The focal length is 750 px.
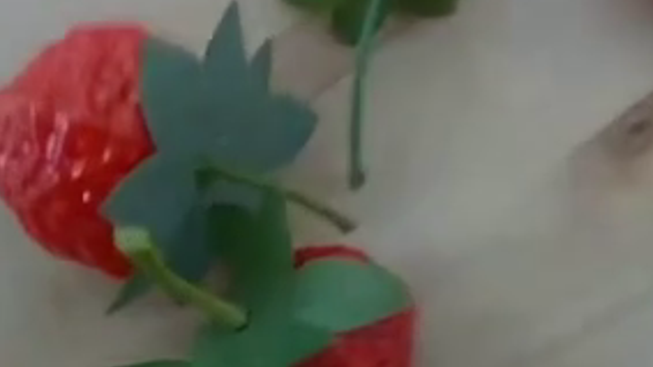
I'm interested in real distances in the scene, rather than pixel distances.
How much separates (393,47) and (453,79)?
0.037ft

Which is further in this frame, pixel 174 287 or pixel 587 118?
pixel 587 118

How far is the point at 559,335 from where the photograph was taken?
0.128 meters

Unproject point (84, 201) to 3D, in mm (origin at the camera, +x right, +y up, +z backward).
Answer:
(-29, -2, -88)

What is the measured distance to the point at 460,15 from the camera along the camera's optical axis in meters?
0.125

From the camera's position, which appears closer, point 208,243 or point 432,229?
point 208,243

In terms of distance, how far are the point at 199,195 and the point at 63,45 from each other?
25 mm

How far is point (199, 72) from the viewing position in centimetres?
9.3

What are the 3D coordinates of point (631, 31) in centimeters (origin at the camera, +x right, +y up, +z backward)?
(5.0, 2.5, -13.0)

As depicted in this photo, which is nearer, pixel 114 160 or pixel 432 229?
pixel 114 160

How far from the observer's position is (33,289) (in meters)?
0.114

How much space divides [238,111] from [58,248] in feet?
0.095

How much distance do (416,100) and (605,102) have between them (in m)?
0.033

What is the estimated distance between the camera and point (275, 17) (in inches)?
4.72

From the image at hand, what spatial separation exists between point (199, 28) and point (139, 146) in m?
0.036

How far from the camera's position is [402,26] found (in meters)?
0.124

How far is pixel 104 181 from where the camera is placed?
3.43 inches

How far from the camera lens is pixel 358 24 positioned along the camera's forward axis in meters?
0.117

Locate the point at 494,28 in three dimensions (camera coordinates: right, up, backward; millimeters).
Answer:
(27, 25, -126)

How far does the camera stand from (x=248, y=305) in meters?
0.095

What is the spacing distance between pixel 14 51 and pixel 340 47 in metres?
0.050
